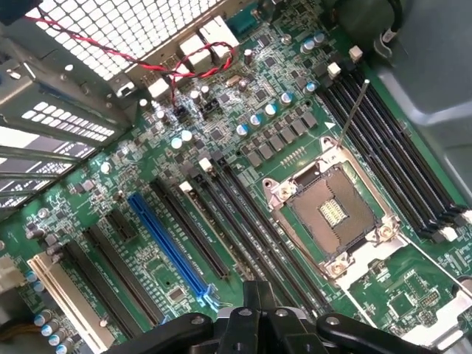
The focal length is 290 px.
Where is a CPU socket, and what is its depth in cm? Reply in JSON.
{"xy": [336, 210], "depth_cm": 22.7}
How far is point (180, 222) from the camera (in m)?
0.214
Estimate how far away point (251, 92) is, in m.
0.226
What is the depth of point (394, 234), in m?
0.222
